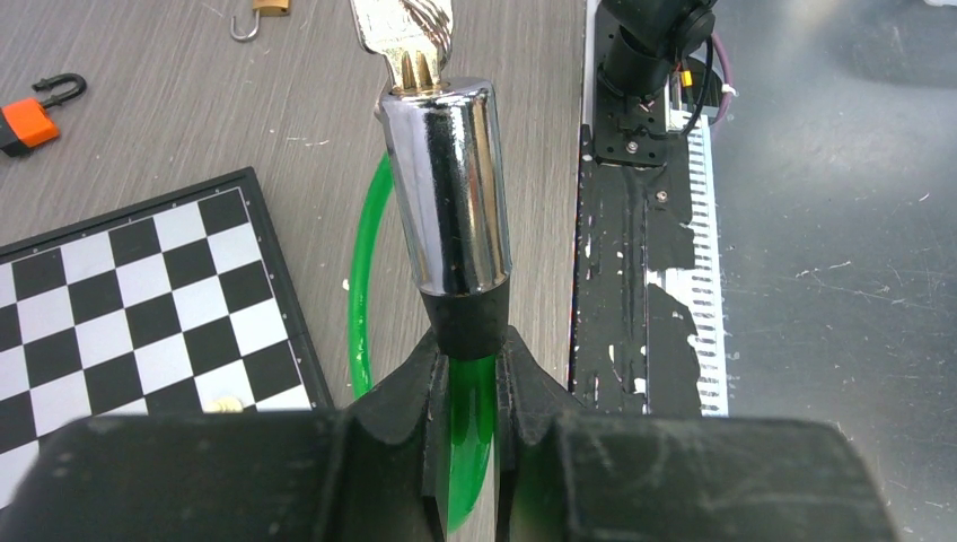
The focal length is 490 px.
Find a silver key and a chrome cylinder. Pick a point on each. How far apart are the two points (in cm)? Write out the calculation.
Silver key: pixel (403, 27), depth ≈ 8.6 cm
Chrome cylinder: pixel (440, 123), depth ≈ 8.4 cm
Difference across the image ≈ 1.9 cm
Depth difference = 8.6 − 8.4 = 0.2 cm
Distance = √(difference across the image² + depth difference²) = √(1.9² + 0.2²) = 1.9 cm
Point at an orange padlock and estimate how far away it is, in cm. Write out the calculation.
Pixel: (28, 129)
Edges: (31, 98), (57, 136)
Span in the image = √((57 − 31)² + (136 − 98)²) = 46 px
True span ≈ 3.8 cm
Depth = focal length × true span ÷ span in the image = 490 × 3.8 ÷ 46 = 40.5 cm
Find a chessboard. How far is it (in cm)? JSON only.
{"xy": [154, 326], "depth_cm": 36.8}
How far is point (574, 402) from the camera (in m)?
0.087
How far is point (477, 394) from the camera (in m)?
0.116
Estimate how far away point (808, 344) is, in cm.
41.4
